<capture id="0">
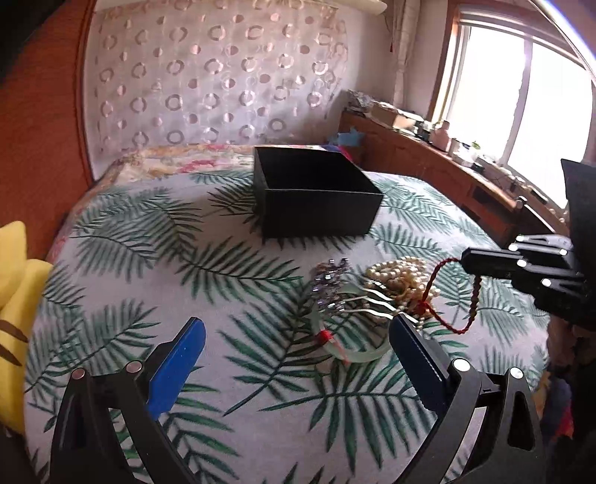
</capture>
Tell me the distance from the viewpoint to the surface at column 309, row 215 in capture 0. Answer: 22.2 centimetres
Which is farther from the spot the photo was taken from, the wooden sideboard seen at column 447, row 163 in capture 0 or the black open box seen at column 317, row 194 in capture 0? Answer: The wooden sideboard
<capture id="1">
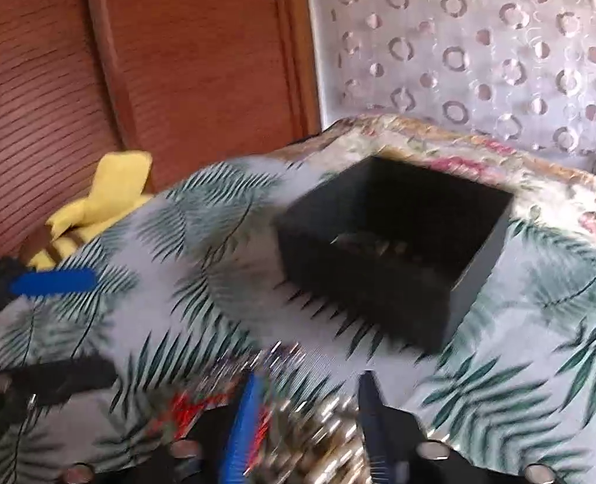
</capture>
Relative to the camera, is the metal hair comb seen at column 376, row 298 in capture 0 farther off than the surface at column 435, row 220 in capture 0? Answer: No
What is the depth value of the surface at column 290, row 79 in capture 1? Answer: 129.7 centimetres
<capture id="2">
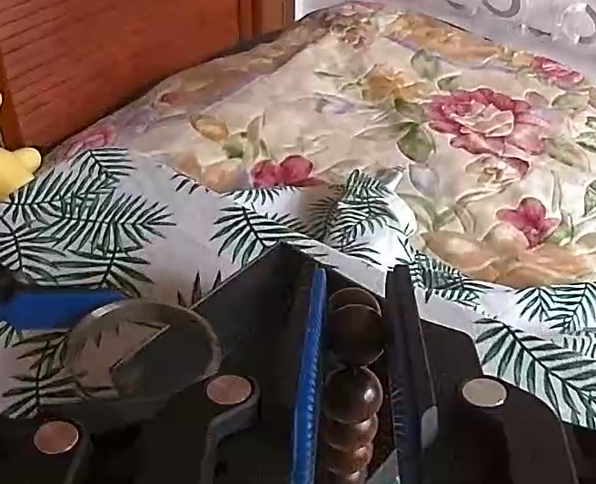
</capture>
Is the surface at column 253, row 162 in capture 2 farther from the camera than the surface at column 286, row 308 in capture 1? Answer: Yes
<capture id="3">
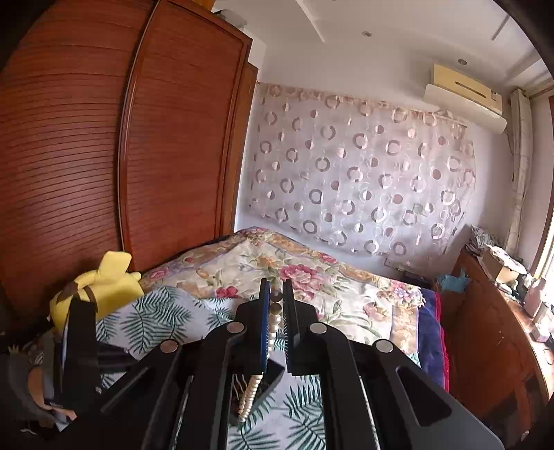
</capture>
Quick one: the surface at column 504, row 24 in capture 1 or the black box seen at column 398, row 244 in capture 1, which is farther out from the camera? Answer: The surface at column 504, row 24 in capture 1
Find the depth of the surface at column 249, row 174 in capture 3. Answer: 233.0 centimetres
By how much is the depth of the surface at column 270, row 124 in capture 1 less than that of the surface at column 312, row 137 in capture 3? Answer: 61.8 centimetres
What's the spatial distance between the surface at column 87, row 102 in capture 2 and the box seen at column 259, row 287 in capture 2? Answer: 88.5 centimetres
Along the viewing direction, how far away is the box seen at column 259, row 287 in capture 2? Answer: 32.3 centimetres
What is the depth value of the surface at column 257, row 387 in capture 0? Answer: 12.5 centimetres
